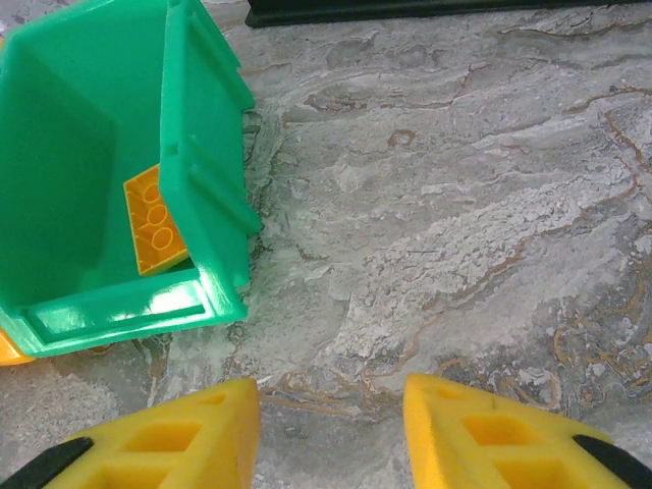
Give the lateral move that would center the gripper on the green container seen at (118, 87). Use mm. 136 millimeters to the left
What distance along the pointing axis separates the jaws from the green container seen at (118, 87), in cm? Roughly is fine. around 21 centimeters
